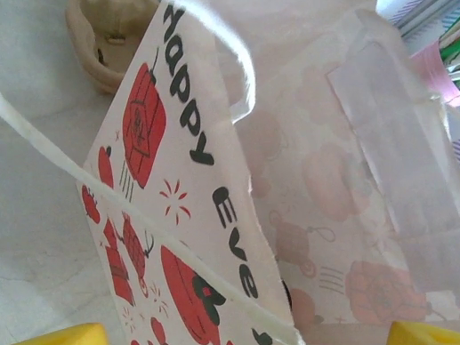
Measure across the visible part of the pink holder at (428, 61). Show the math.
True size ≈ 9.8 cm
Edge pixels: (423, 49), (456, 107)
Size in the image = √((456 − 423)² + (107 − 49)²) = 67 px
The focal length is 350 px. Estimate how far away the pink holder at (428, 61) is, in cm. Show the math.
Depth = focal length × true size / size in the image = 350 × 9.8 / 67 = 51.2 cm
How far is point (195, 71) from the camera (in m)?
0.12
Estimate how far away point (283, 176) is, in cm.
27.8
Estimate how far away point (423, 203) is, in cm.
20.4
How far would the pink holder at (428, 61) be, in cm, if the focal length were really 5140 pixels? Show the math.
Depth = focal length × true size / size in the image = 5140 × 9.8 / 67 = 751.8 cm
